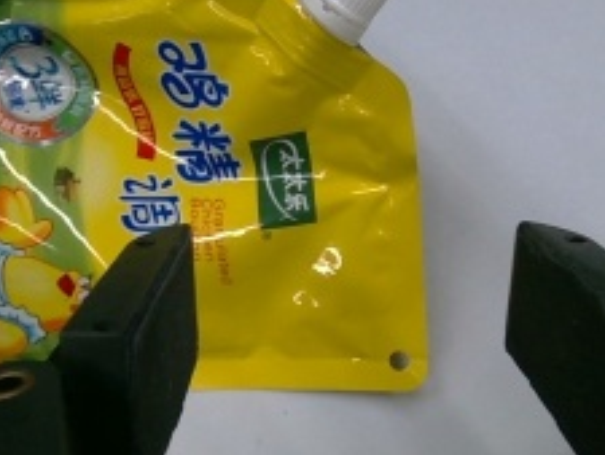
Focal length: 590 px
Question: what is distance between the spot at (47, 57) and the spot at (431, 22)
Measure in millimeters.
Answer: 179 mm

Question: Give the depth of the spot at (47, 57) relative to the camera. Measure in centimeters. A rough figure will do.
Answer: 18 cm

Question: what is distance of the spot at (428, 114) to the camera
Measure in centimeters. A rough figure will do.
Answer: 26 cm

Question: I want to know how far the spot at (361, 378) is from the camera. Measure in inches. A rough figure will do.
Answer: 8 in

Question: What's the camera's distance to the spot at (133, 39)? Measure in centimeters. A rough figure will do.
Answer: 18 cm

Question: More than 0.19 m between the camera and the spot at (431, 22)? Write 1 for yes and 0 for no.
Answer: 1

